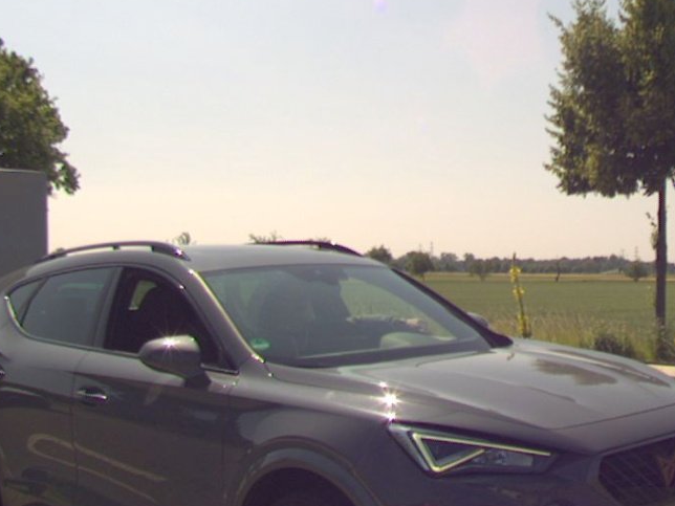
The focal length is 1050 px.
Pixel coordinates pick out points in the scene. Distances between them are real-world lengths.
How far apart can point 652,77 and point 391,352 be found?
18.5 metres

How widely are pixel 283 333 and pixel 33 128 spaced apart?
48.0 metres

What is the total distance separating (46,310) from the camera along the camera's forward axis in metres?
5.14

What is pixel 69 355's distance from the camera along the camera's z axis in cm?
494

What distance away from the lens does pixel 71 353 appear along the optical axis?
17.3ft

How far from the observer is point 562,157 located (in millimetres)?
24978

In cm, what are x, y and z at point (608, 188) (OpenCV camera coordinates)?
(577, -133, 2162)

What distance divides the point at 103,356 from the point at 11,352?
0.45 m

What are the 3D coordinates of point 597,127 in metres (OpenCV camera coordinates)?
(5.79, -2.70, 22.57)

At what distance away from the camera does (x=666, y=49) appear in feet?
70.6

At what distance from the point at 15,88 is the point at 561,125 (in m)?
31.0

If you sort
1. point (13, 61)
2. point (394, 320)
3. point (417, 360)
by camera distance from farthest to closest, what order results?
point (13, 61) → point (394, 320) → point (417, 360)

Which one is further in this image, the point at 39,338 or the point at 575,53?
the point at 575,53

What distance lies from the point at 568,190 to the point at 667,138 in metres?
3.55

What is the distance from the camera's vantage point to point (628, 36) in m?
22.0

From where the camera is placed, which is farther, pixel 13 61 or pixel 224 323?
pixel 13 61

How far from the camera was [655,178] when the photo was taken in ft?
72.0

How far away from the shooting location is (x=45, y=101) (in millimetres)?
46711

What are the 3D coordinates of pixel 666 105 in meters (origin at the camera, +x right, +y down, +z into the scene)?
(6.91, -3.01, 21.22)

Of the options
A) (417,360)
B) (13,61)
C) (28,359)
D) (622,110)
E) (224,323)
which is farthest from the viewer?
(13,61)

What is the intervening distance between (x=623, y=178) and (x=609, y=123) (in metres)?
1.22

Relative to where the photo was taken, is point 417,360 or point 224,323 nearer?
point 417,360

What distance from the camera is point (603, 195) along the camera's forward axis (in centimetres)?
2232
